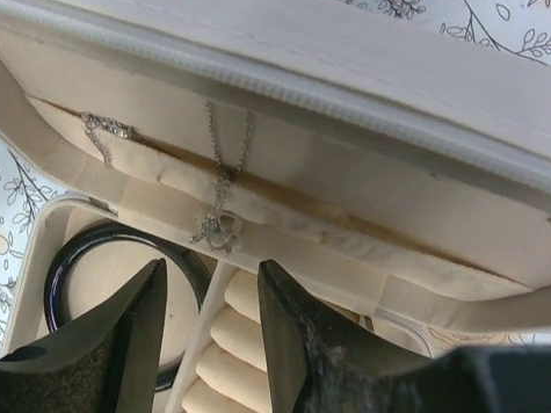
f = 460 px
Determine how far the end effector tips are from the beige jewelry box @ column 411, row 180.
7.4 centimetres
